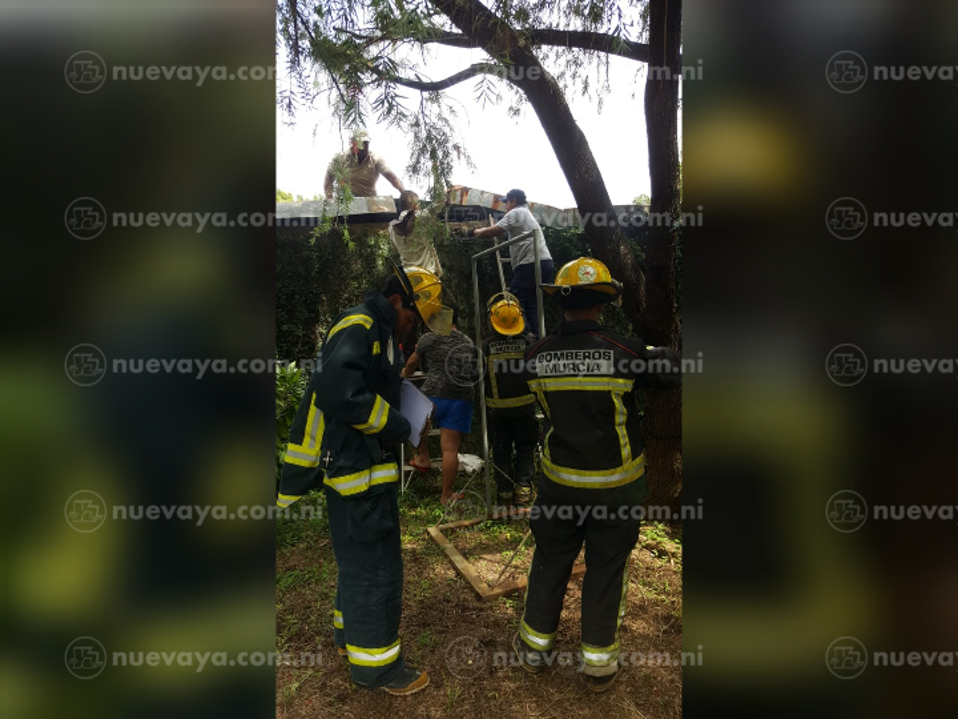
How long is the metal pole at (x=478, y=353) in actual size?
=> Roughly 183 centimeters
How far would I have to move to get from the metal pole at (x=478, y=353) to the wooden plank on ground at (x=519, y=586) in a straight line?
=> Roughly 153 centimeters
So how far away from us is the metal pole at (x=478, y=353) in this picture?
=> Roughly 437 centimeters
